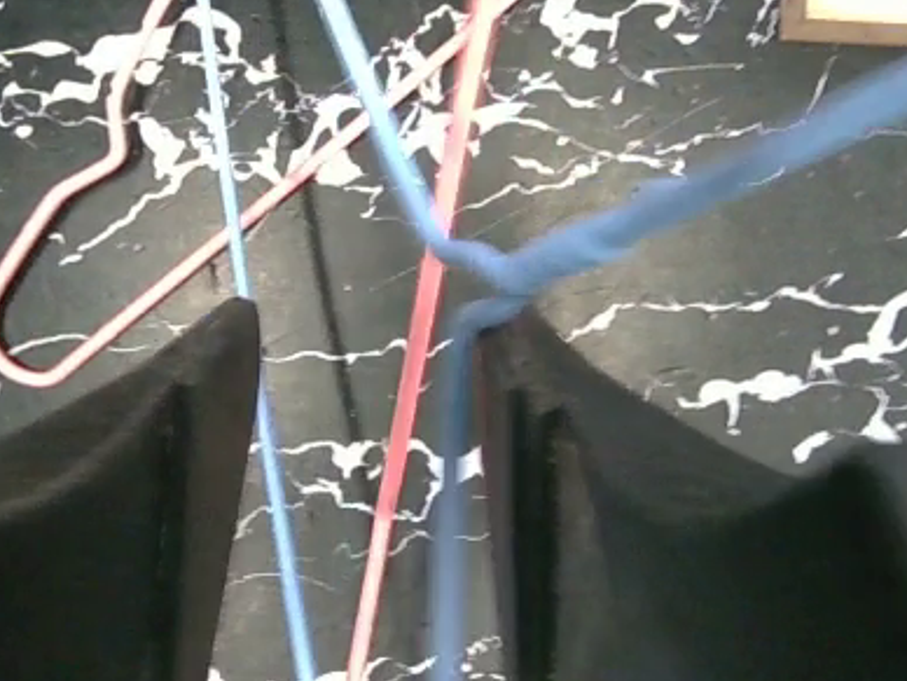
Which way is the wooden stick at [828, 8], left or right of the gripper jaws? Right.
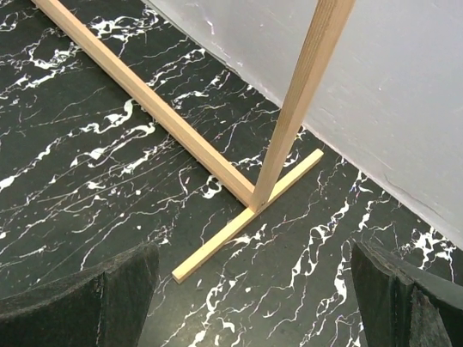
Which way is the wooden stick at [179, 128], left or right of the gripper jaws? Left.
